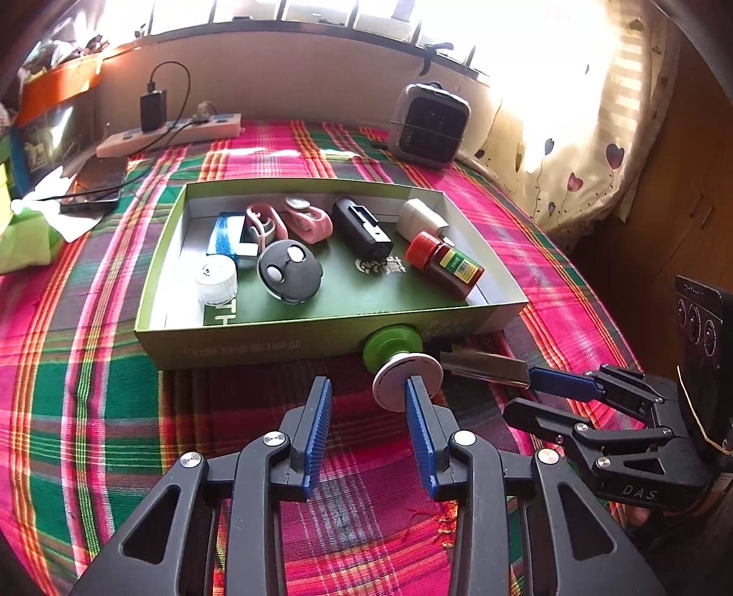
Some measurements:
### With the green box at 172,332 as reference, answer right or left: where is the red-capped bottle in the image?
right

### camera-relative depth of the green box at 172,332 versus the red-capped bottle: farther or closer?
closer

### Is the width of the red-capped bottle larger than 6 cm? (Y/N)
N

